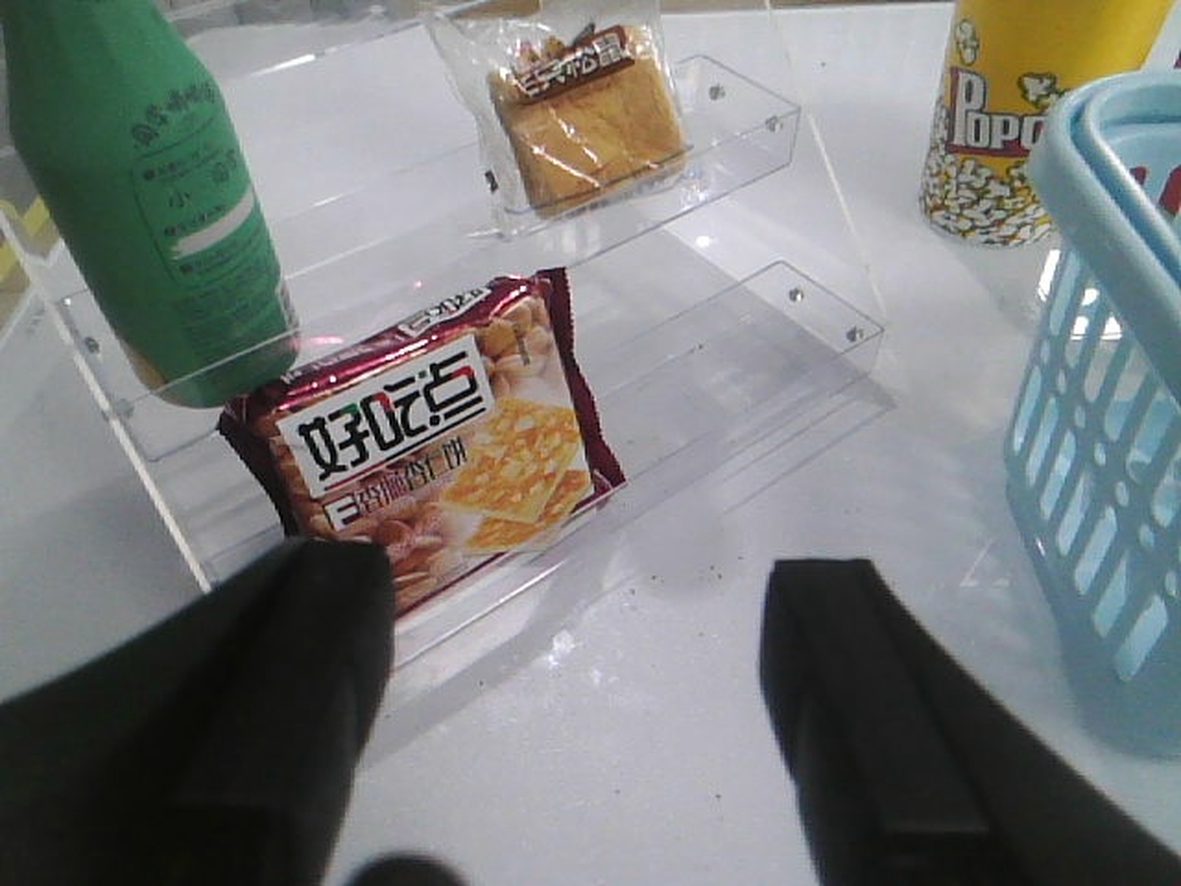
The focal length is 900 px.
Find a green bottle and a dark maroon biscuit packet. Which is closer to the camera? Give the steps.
Green bottle: at (148, 187), depth ≈ 28.8 cm
Dark maroon biscuit packet: at (434, 443), depth ≈ 35.6 cm
Comparison: 28.8 < 35.6
Closer to the camera: green bottle
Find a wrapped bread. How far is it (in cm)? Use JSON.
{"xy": [580, 115], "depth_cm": 40.7}
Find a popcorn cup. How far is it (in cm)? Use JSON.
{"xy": [1006, 111], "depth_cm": 51.2}
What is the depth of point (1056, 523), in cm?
38.5
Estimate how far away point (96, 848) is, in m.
0.064
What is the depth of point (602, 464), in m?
0.420
